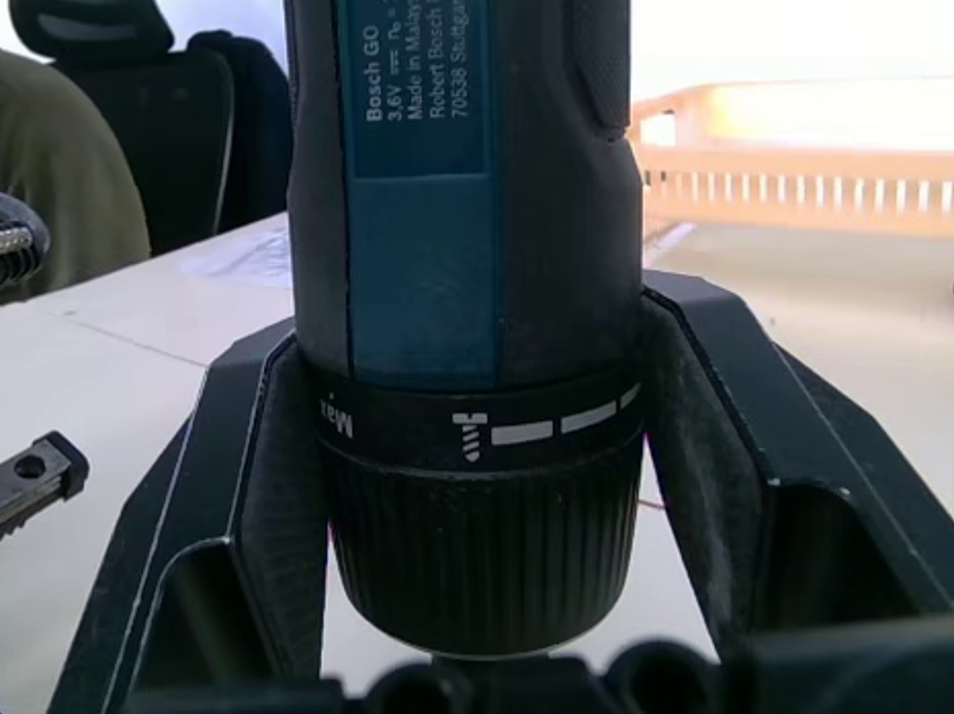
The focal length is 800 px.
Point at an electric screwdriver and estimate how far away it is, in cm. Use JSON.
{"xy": [465, 183], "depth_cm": 7.2}
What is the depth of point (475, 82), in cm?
6.9
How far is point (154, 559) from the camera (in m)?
0.061
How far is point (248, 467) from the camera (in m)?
0.066
